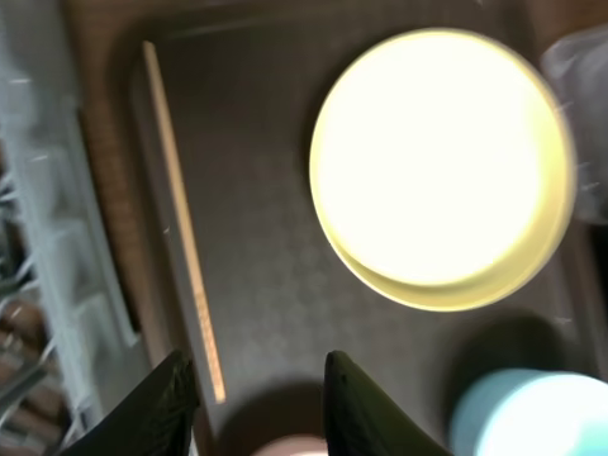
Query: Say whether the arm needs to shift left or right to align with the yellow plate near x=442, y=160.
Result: right
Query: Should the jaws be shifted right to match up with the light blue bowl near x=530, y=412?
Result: yes
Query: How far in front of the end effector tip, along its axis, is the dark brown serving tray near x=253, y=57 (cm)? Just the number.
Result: 23
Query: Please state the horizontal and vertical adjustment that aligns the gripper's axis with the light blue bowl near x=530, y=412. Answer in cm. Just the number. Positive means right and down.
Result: 20, 17
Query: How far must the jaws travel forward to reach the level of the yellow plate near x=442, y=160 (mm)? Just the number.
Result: 210
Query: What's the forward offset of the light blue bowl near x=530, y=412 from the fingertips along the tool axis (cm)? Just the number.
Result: 13
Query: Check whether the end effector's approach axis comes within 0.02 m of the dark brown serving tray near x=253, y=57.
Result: no
